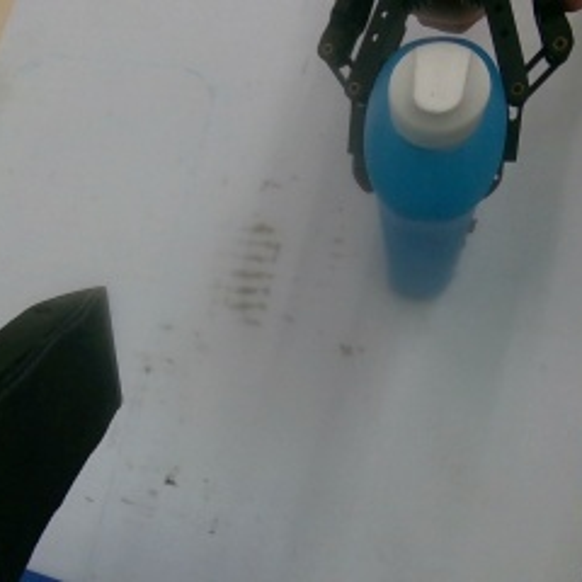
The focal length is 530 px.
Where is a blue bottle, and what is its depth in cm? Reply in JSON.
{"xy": [435, 112], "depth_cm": 16.8}
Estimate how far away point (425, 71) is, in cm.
16.7
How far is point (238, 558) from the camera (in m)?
0.329
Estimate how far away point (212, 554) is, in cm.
33.2
